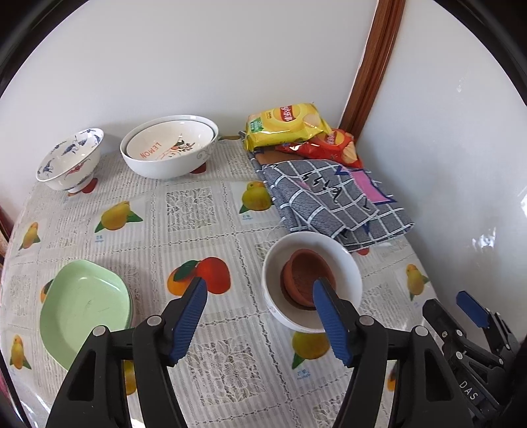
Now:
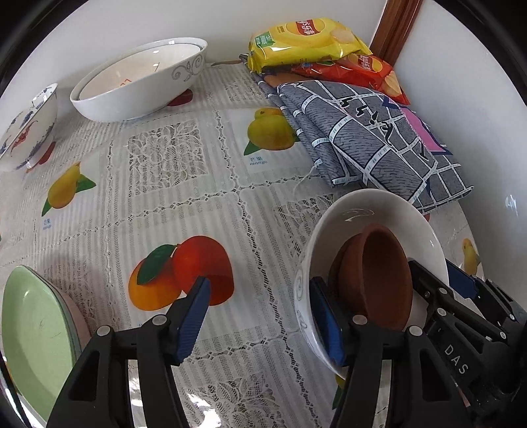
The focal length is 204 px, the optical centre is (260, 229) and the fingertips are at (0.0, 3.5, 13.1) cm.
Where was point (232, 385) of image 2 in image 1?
[226, 342]
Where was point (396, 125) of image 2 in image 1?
[344, 187]
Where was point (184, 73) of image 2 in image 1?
[204, 154]
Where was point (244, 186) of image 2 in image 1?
[238, 232]
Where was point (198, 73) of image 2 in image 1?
[212, 153]
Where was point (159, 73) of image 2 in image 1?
[189, 154]
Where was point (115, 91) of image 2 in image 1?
[161, 161]
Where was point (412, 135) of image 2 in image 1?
[358, 193]
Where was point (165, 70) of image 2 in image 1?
[193, 153]
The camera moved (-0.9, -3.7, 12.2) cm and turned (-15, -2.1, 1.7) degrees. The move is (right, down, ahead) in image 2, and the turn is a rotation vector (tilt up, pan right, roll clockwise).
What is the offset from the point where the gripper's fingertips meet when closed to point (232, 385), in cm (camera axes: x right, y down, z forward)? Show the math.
Match in image 1: (226, 342)
Lens distortion: too large to triangulate
Depth ≈ 11.2 cm
Right of the camera ≈ -2.0 cm
Down from the camera ≈ 11.1 cm
Offset = (right, down, depth) - fingertips = (-2.0, 11.1, 11.2) - (0.0, 3.5, 13.1) = (-2.0, 7.6, -1.9) cm
Between the fingers? no
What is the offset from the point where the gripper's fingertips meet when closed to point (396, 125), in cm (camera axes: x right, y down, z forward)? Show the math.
Match in image 1: (344, 187)
Lens distortion: too large to triangulate
Depth ≈ 19.6 cm
Right of the camera ≈ 17.8 cm
Down from the camera ≈ -13.6 cm
Offset = (right, down, depth) - fingertips = (17.8, -13.6, 19.6) - (0.0, 3.5, 13.1) = (17.8, -17.1, 6.5) cm
Between the fingers? no
